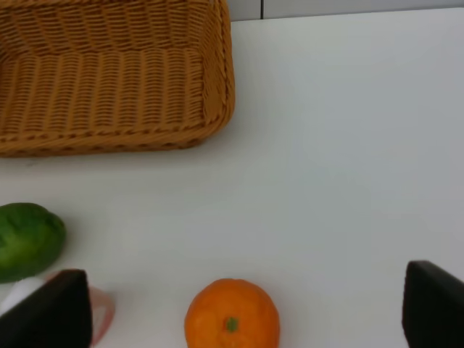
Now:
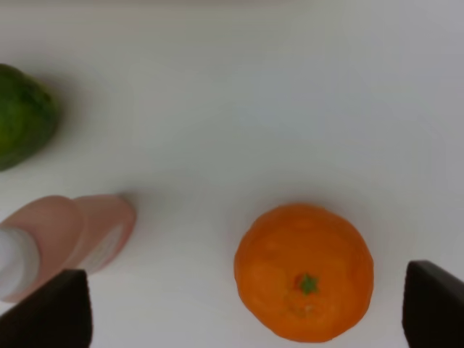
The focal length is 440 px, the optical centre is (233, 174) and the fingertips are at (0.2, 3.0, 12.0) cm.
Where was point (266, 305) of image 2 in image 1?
[205, 345]
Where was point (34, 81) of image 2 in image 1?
[54, 213]
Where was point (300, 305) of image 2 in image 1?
[228, 341]
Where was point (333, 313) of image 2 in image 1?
[250, 344]
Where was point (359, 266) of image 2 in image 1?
[265, 310]
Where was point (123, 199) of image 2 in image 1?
[107, 294]
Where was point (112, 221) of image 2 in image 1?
[99, 299]
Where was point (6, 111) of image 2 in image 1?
[35, 227]
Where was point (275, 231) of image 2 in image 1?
[209, 295]
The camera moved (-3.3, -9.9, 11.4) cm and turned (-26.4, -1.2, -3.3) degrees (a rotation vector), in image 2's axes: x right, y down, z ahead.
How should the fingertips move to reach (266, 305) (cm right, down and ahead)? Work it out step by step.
Match in image 1: (205, 345)
Lens distortion: small
Without the rotation = (205, 345) rotated by (26.4, 1.2, 3.3) degrees = (212, 133)
Shift in y = 133 - 305 = -172 px
Pixels from centre = 133 - 174 = -41 px
Depth = (focal length * move down - pixels from centre * move ahead) / shift = (440 * (-9.9) - (-41) * 11.4) / (-172) = (-4356 - (-467.4)) / (-172) = -3888.6 / (-172) = 22.6 cm
Right of the camera = (x - centre x) * depth / focal length = (266 - 233) * 22.6 / 440 = 1.7 cm
Down from the camera = (y - centre y) * depth / focal length = (305 - 174) * 22.6 / 440 = 6.7 cm
Offset = (right, down, depth) - fingertips = (1.7, 6.7, 22.6) - (0.2, 3.0, 12.0) = (1.5, 3.7, 10.6) cm
Between the fingers? no
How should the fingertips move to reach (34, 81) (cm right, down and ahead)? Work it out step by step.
Match in image 1: (54, 213)
Lens distortion: small
Without the rotation = (54, 213) rotated by (26.4, 1.2, 3.3) degrees = (56, -9)
Shift in y = -9 - 81 = -90 px
Pixels from centre = -9 - 174 = -183 px
Depth = (focal length * move down - pixels from centre * move ahead) / shift = (440 * (-9.9) - (-183) * 11.4) / (-90) = (-4356 - (-2086.2)) / (-90) = -2269.8 / (-90) = 25.2 cm
Right of the camera = (x - centre x) * depth / focal length = (34 - 233) * 25.2 / 440 = -11.4 cm
Down from the camera = (y - centre y) * depth / focal length = (81 - 174) * 25.2 / 440 = -5.3 cm
Offset = (right, down, depth) - fingertips = (-11.4, -5.3, 25.2) - (0.2, 3.0, 12.0) = (-11.6, -8.3, 13.2) cm
Between the fingers? no
